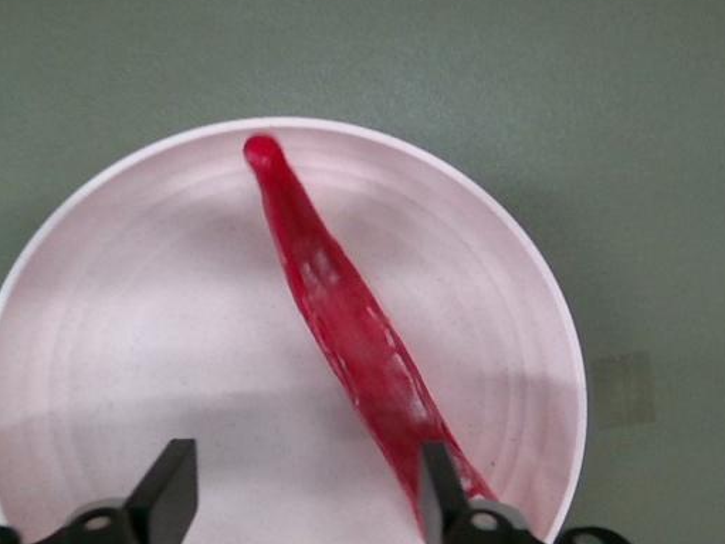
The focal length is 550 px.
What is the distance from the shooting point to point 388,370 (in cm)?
18.3

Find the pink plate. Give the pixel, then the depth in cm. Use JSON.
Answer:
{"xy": [97, 323], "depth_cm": 18.9}

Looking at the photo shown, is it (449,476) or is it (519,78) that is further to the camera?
(519,78)

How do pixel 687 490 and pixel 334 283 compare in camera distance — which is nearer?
pixel 334 283

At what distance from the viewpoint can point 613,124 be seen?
19.9 cm

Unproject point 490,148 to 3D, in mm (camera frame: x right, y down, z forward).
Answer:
(46, -44, 197)

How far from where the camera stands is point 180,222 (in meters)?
0.187

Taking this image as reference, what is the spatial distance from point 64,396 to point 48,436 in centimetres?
1.4

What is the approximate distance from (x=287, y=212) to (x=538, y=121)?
3.78 inches

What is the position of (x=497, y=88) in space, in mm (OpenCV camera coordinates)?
(48, -65, 195)

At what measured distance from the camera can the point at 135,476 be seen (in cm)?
19.9

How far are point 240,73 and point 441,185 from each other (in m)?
0.080

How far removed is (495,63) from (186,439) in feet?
0.548

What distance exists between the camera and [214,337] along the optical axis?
0.196 m

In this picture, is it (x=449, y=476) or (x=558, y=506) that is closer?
(x=449, y=476)

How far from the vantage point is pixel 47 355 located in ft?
0.603

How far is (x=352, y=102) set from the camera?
19.3 centimetres

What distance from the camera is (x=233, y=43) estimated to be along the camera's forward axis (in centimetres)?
18.7
